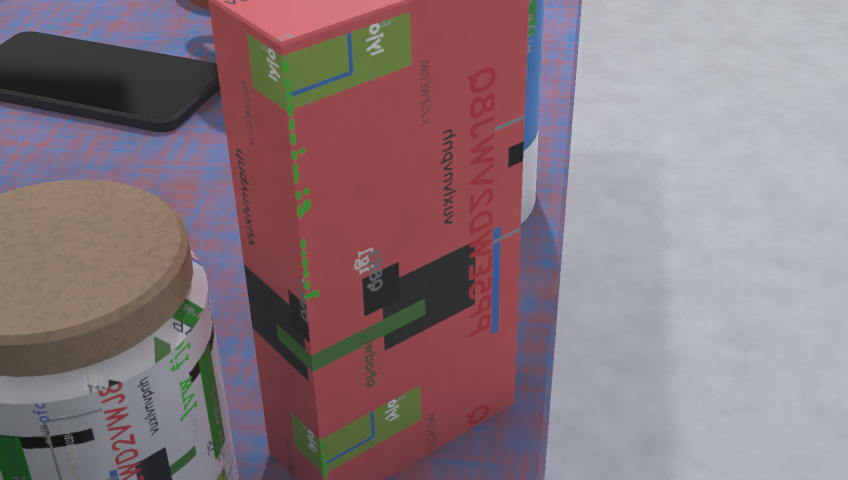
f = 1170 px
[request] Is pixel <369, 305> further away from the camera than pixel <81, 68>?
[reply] no
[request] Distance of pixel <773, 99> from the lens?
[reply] 235.2 centimetres
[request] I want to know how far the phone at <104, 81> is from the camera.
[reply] 65.8 centimetres
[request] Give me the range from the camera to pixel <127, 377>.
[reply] 32.7 centimetres
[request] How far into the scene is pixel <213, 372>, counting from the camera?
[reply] 36.6 centimetres
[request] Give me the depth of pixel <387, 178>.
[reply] 35.2 centimetres
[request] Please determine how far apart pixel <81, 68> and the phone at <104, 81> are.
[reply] 2.3 centimetres
